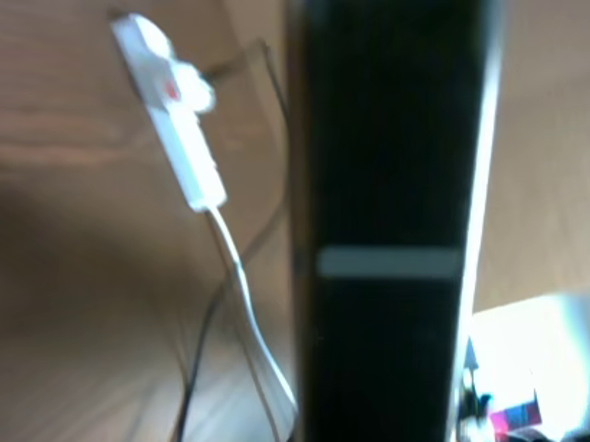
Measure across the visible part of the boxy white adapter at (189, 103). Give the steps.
Physical span ≈ 7.4 cm
Endpoints: (152, 120), (214, 92)
Span in pixels = √((214 - 152)² + (120 - 92)²) = 68 px
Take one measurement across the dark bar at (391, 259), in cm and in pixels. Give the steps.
Physical span ≈ 1.9 cm
Endpoints: (294, 259), (475, 259)
Span in pixels = 475 - 294 = 181 px
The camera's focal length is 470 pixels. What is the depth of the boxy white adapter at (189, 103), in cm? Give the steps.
Depth = focal length × physical span / span in pixels = 470 × 7.4 / 68 = 51.1 cm
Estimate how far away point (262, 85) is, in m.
0.904
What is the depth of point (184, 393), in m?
0.427
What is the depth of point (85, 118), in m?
0.401
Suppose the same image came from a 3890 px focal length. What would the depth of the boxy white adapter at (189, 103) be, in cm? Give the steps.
Depth = focal length × physical span / span in pixels = 3890 × 7.4 / 68 = 423.3 cm
